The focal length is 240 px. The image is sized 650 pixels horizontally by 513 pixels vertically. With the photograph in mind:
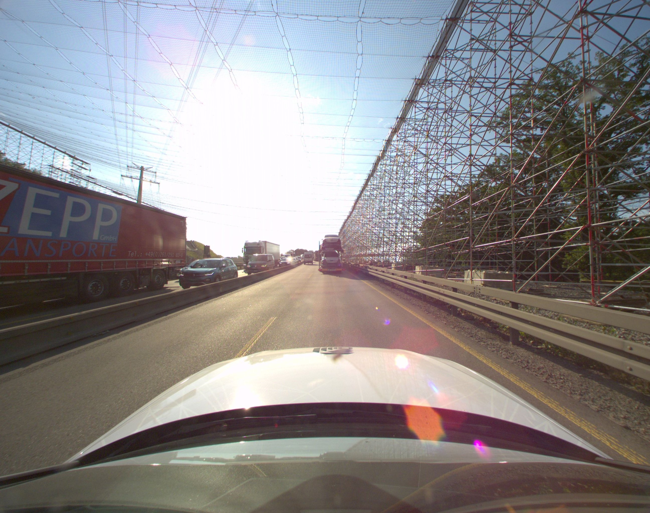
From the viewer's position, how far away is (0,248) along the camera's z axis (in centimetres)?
618

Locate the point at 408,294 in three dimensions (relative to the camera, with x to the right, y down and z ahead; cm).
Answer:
(318, 157, 978)

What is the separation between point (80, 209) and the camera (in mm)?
8272

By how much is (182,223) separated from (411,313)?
44.4 feet

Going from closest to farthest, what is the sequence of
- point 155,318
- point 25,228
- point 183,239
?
point 155,318, point 25,228, point 183,239

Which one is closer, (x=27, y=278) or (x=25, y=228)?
(x=25, y=228)

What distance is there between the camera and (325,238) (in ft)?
75.2

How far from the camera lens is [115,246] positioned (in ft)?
31.6

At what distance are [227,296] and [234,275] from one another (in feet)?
17.4

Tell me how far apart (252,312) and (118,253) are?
23.4 feet

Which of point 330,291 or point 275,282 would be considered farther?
point 275,282

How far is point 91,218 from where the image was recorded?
8659mm

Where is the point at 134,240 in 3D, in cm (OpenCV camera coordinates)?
(-849, -63, 1056)

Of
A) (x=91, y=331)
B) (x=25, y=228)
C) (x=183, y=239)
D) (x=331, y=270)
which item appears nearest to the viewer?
(x=91, y=331)

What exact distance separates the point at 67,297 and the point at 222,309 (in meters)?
5.23

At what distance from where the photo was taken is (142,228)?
11.1m

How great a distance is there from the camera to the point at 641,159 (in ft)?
19.3

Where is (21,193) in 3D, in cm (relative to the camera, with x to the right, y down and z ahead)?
(-843, -167, 667)

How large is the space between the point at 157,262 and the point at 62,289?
4.67 meters

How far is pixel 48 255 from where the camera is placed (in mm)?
7275

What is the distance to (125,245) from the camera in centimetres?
1009

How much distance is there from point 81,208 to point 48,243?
161 centimetres

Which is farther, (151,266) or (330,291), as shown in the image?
(151,266)
